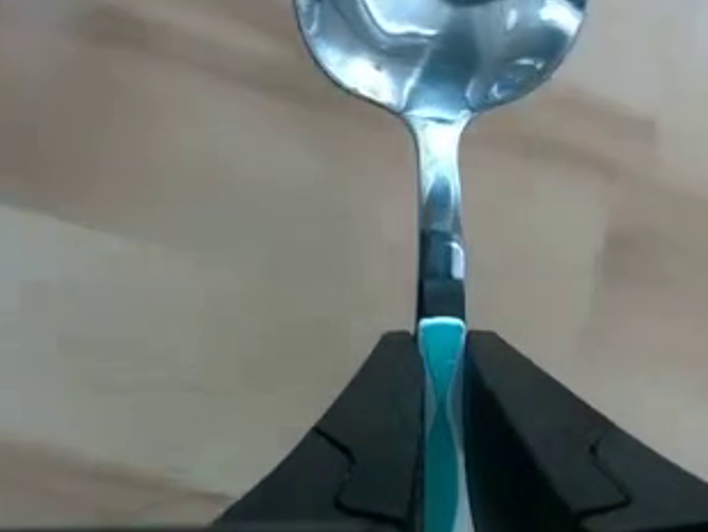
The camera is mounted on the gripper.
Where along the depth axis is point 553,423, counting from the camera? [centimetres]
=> About 7.8 centimetres from the camera.
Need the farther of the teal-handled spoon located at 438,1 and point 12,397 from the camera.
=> The more distant is point 12,397.
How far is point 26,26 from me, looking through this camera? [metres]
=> Depth: 0.161 metres.
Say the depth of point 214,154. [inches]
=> It's about 6.5 inches away.
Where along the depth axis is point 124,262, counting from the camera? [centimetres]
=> 16.4 centimetres or so.
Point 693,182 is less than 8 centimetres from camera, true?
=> No.
